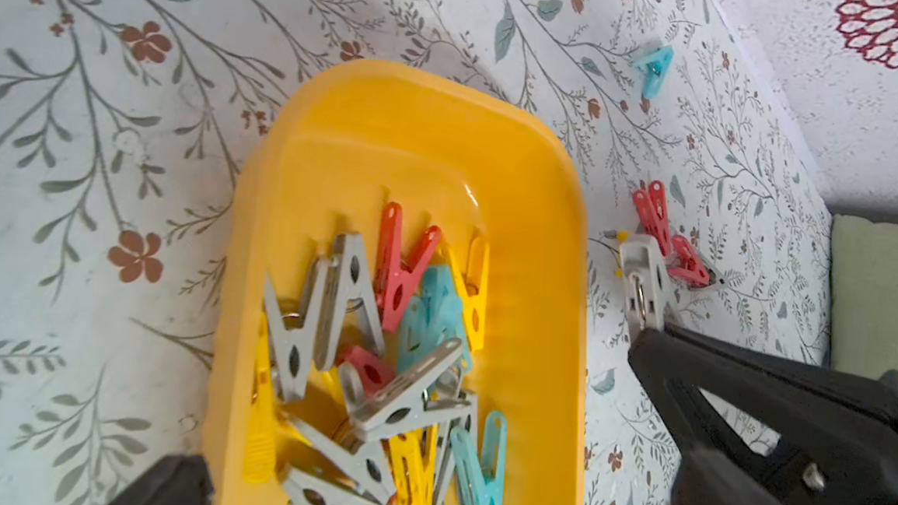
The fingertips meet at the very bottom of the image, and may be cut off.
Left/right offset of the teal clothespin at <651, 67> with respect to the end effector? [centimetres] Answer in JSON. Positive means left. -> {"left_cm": -16.9}
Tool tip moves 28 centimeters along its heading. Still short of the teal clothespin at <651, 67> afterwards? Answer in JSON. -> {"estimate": true}
